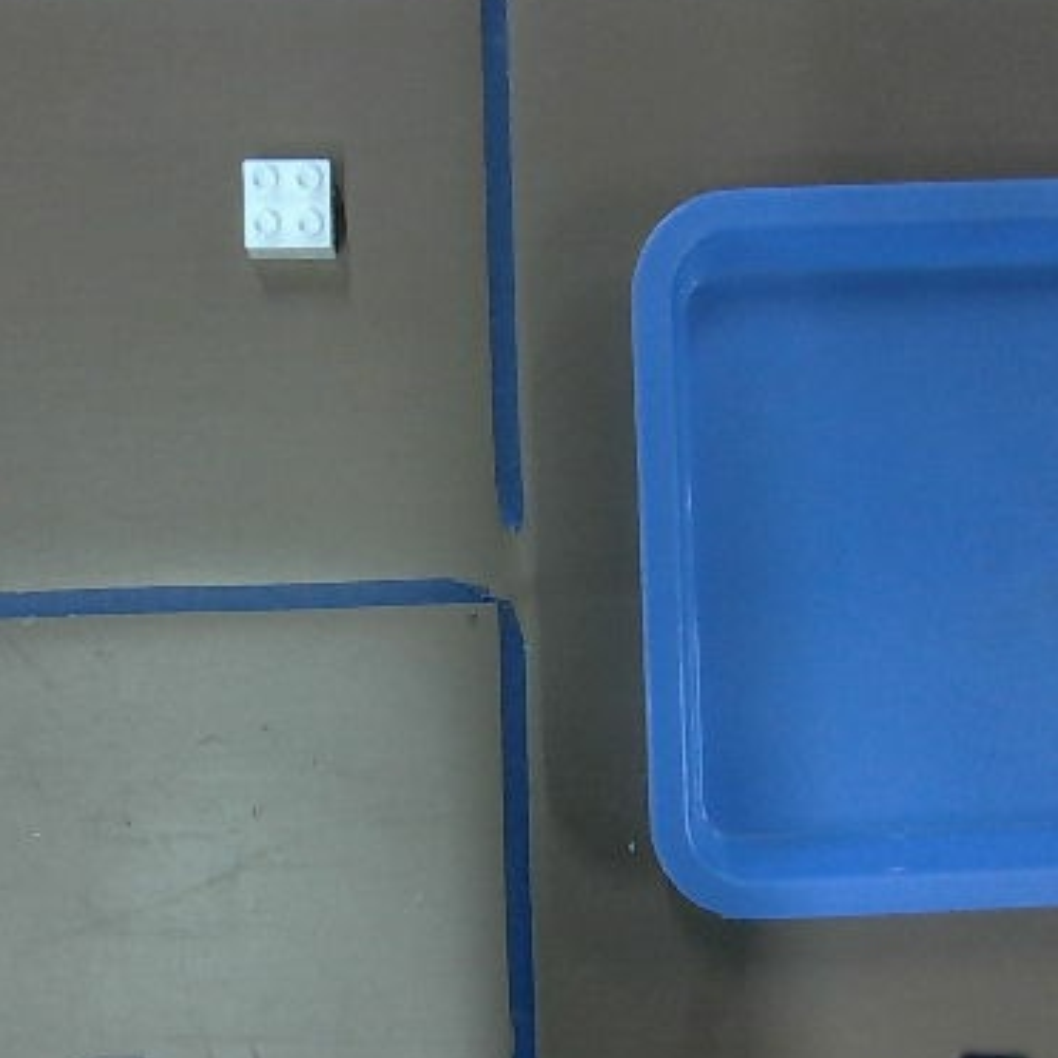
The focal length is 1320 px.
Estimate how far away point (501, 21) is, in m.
0.49
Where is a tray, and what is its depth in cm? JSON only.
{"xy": [1002, 450], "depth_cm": 49.9}
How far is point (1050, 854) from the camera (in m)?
0.50
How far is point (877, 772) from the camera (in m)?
0.50
